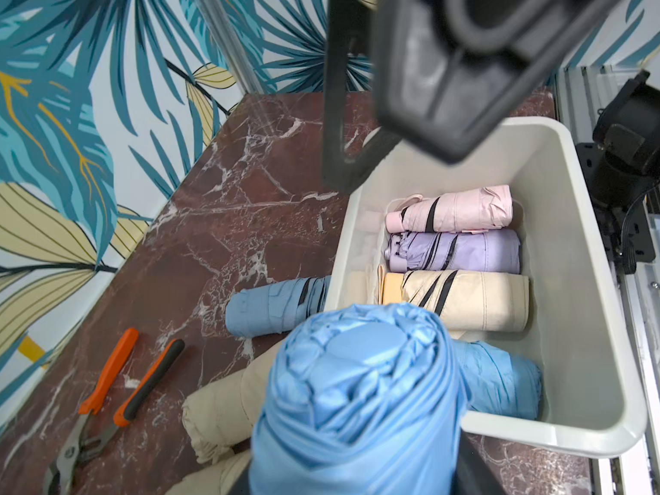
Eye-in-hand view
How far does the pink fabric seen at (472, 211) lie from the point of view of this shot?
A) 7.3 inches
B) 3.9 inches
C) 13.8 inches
C

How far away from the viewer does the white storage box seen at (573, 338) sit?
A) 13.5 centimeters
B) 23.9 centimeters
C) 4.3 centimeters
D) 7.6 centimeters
B

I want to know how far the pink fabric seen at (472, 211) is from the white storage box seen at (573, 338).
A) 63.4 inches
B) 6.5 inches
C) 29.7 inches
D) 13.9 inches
B

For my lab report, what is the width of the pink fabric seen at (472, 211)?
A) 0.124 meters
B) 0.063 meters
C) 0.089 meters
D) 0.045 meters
D

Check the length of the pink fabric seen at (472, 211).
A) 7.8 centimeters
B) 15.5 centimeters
B

